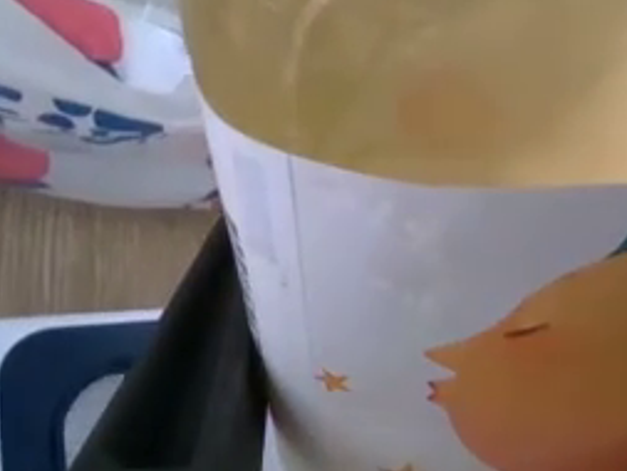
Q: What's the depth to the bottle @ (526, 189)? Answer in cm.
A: about 6.5 cm
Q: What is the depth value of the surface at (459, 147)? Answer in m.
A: about 0.066 m
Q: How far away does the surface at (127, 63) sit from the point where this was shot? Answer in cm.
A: about 19.4 cm
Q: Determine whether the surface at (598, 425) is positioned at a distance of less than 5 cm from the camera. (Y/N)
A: N
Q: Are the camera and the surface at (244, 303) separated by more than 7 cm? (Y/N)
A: Y
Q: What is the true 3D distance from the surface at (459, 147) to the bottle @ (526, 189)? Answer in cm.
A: about 0.7 cm
